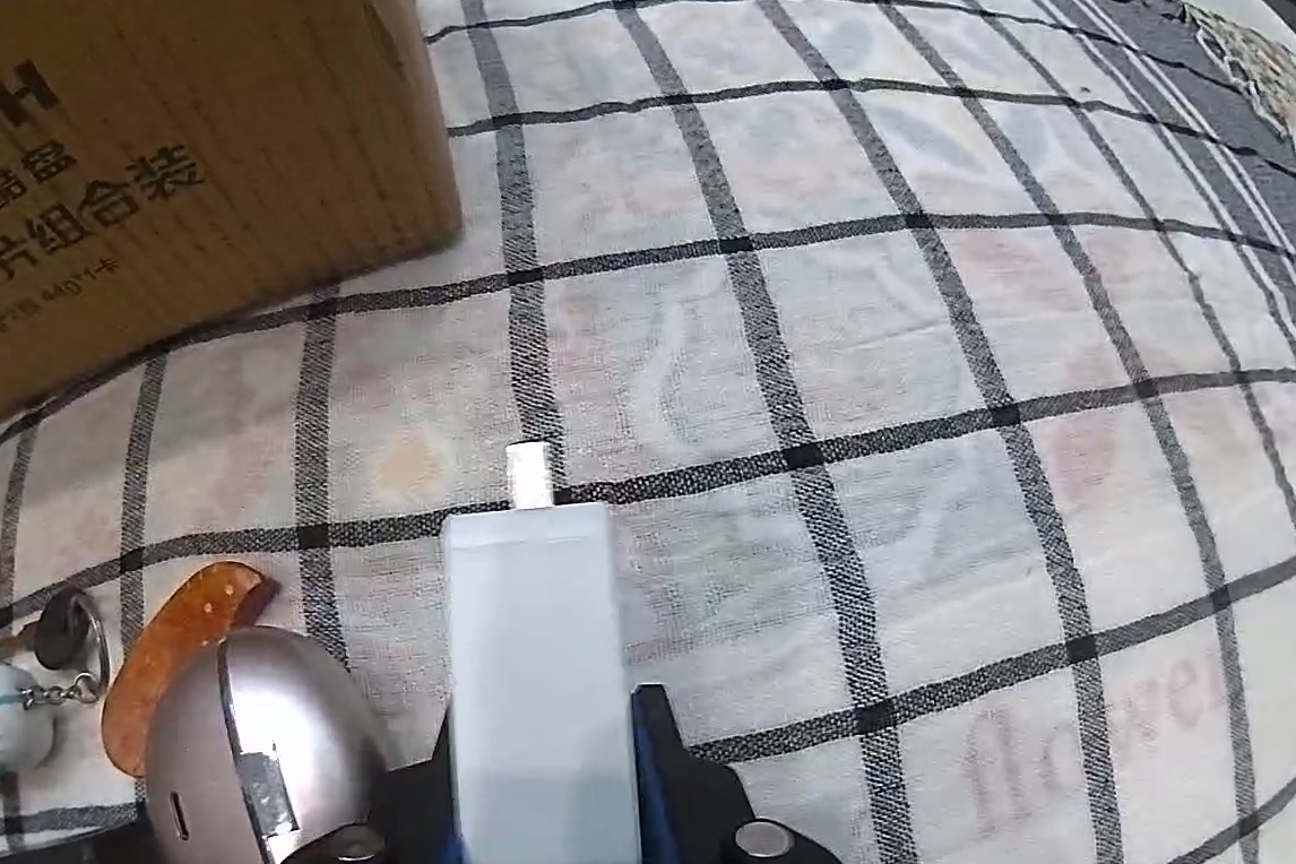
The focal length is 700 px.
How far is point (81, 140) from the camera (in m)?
0.094
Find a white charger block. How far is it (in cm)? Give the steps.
Location: (540, 713)
Endpoints: (451, 704), (627, 693)
Size in pixels = sqrt((627 - 451)**2 + (704 - 693)**2) = 176 px
Actual size ~ 2.3 cm
Distance = focal length * actual size / size in pixels = 700 * 2.3 / 176 = 9.1 cm
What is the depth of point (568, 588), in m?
0.094
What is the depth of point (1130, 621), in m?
0.117
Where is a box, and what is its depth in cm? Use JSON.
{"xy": [87, 80], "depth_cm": 8.3}
